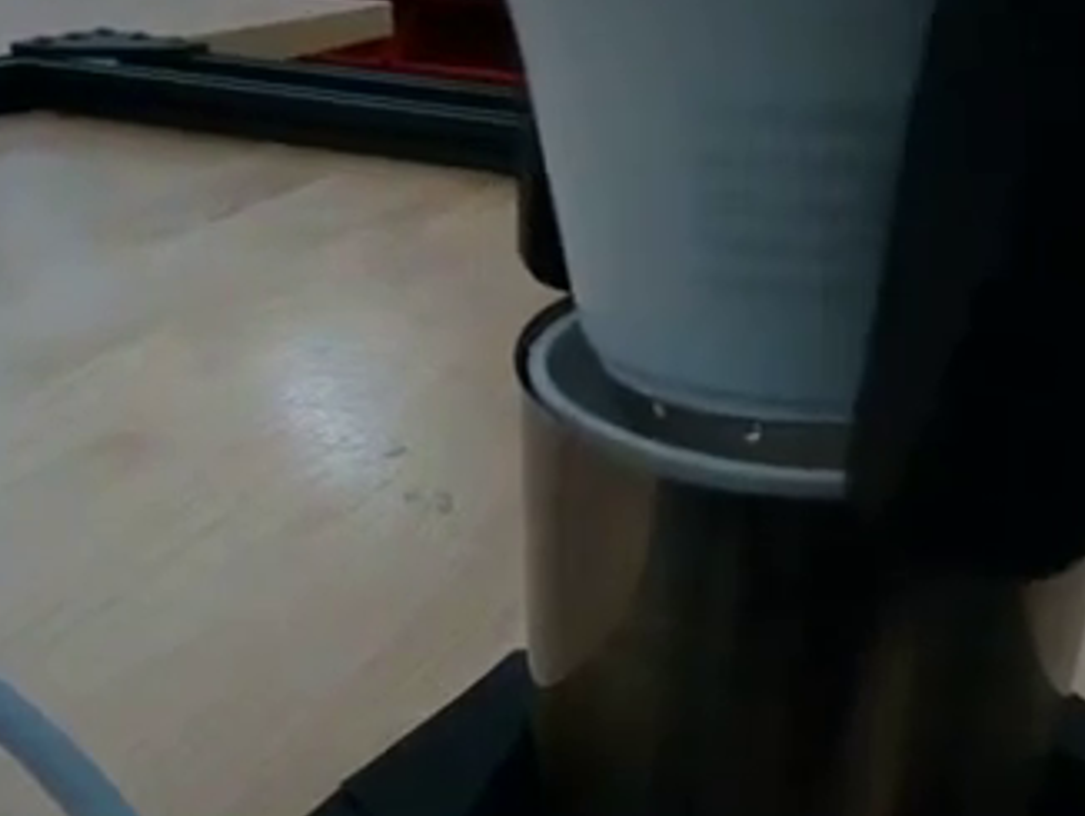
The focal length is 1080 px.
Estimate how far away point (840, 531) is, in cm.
6.1
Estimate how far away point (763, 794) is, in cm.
6.9
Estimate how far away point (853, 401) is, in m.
0.062
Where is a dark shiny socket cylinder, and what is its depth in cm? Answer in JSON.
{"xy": [797, 717], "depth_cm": 6.7}
